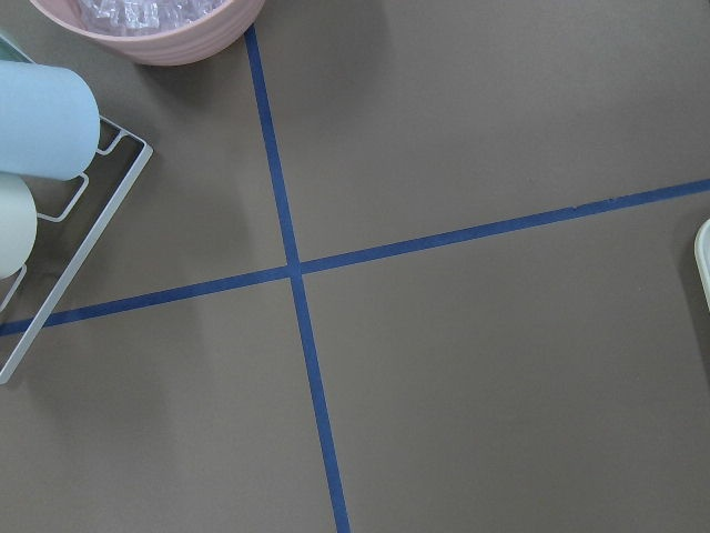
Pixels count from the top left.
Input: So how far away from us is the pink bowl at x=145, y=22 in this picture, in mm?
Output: 396 mm
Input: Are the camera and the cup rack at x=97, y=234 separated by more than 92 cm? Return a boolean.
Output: false
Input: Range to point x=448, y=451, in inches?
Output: 15.6 in
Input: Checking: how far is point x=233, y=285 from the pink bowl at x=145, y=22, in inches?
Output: 8.4 in
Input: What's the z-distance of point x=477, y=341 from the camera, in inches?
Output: 16.0 in
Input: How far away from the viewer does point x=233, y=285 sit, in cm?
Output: 41.8 cm
